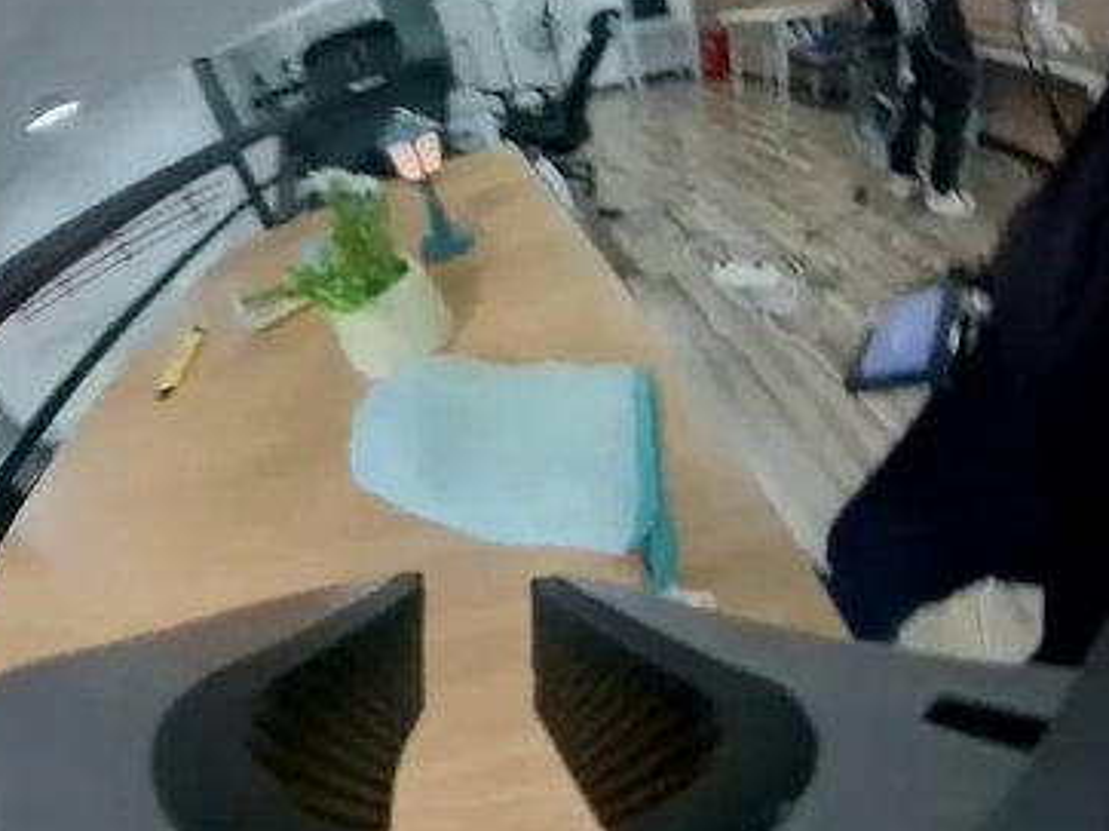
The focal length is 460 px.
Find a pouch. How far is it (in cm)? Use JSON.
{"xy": [513, 455], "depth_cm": 25.8}
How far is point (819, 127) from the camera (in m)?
2.581
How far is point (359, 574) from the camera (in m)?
0.274
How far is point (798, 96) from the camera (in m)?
3.245
